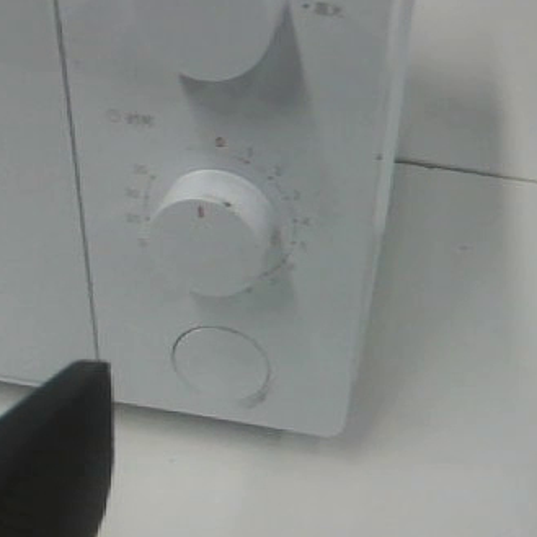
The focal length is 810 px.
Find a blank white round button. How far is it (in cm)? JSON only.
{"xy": [221, 363], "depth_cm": 29.2}
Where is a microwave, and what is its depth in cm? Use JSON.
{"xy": [115, 66], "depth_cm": 23.7}
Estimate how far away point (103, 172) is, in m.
0.257
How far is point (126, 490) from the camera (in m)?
0.299
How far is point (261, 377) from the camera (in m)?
0.294
